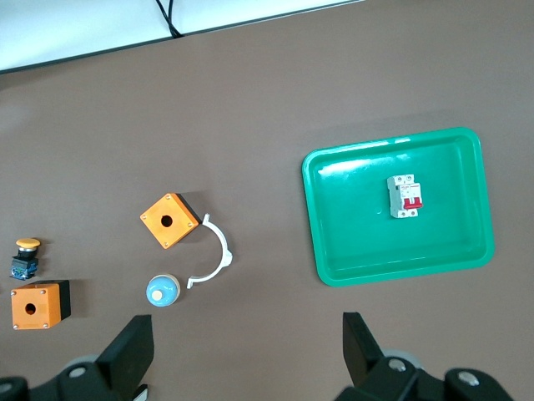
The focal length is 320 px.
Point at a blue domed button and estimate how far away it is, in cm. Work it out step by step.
Pixel: (163, 287)
Opposite edges: (146, 290), (179, 290)
Span in pixels = 179 - 146 = 33 px
Real span ≈ 6.3 cm
Depth = focal length · real span / span in pixels = 320 · 6.3 / 33 = 61.1 cm
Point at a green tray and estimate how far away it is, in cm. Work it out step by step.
Pixel: (362, 246)
Opposite edges: (310, 220), (486, 194)
Span in pixels = √((486 - 310)² + (220 - 194)²) = 178 px
Real span ≈ 33.2 cm
Depth = focal length · real span / span in pixels = 320 · 33.2 / 178 = 59.7 cm
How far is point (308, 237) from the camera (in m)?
0.644
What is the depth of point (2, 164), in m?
0.672
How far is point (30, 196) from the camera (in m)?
0.671
